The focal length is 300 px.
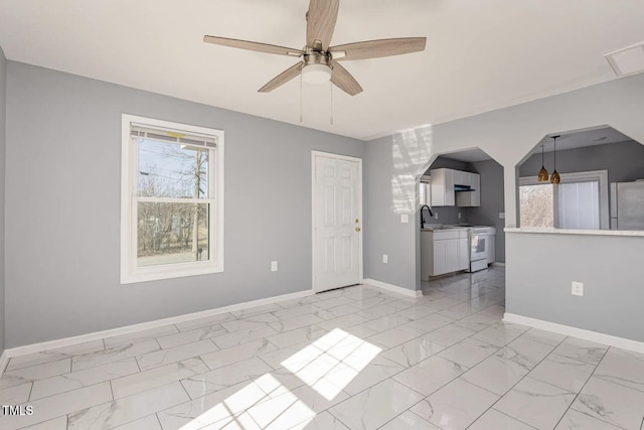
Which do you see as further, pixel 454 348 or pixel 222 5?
pixel 454 348

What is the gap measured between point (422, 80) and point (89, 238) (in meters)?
3.42

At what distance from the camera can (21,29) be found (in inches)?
81.5

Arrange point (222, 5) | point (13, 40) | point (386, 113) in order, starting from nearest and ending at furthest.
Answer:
point (222, 5)
point (13, 40)
point (386, 113)

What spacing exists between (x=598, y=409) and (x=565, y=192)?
5286 mm

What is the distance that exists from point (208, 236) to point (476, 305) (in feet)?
11.4

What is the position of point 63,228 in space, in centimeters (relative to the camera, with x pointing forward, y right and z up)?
(265, -229, -12)

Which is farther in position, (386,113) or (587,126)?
(386,113)

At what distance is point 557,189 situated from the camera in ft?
19.4

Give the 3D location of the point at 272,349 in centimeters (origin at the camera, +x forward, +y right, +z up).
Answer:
(260, -43, -118)

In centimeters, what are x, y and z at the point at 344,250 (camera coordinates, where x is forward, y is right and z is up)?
(477, 36, -56)

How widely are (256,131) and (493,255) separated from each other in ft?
19.2

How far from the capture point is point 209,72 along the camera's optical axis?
8.74ft

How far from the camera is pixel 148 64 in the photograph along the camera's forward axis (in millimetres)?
2539

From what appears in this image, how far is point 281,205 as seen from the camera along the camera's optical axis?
4047 millimetres

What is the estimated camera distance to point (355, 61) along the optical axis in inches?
97.7

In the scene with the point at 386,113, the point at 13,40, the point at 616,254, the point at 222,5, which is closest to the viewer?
the point at 222,5

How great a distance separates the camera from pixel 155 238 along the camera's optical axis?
321cm

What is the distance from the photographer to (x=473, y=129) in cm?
366

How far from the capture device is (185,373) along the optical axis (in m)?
2.23

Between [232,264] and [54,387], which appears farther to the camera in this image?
[232,264]

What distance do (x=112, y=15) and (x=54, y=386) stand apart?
2.52 metres

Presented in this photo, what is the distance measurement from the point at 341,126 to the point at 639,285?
11.6ft
